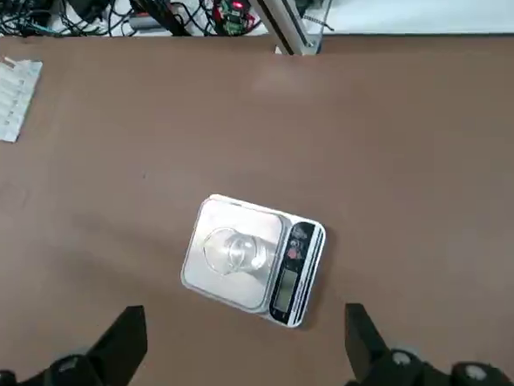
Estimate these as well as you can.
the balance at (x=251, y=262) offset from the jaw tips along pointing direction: 0.312 m
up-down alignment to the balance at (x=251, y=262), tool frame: down: 0.088 m
